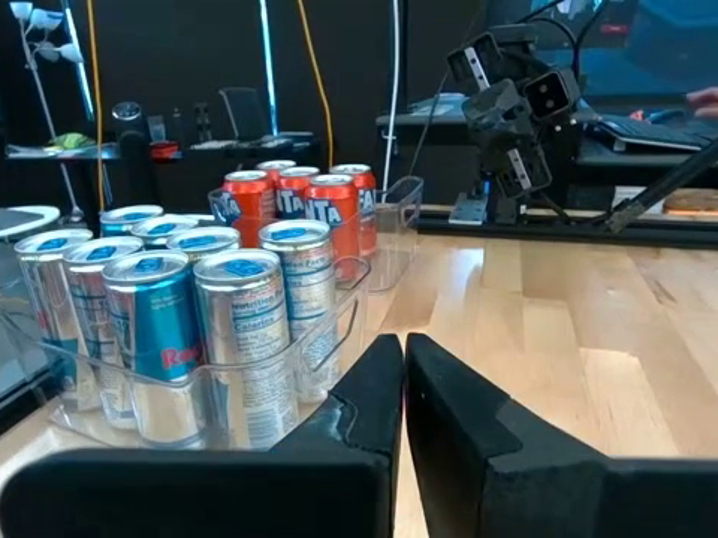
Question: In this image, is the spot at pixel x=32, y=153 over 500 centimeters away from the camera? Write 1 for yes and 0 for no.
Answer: 0

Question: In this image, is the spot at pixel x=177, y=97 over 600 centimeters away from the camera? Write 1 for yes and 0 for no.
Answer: 0

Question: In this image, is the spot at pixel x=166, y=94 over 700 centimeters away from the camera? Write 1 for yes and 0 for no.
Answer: 0

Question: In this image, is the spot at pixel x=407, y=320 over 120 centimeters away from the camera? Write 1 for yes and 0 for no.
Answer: 0

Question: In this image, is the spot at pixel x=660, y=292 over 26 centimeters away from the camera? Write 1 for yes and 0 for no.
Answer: 1

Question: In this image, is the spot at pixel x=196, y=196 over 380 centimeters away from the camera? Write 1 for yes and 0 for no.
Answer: 0

